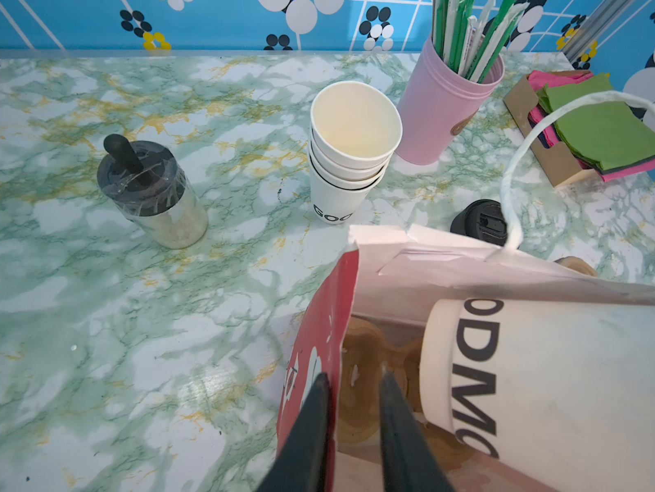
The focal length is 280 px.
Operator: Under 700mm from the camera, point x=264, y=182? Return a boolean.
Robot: true
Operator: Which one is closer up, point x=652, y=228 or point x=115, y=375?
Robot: point x=115, y=375
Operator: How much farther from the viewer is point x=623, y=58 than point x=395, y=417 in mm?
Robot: 491
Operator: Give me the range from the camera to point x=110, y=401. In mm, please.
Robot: 300
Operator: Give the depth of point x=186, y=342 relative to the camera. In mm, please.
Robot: 323
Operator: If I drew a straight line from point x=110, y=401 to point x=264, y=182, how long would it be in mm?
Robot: 274
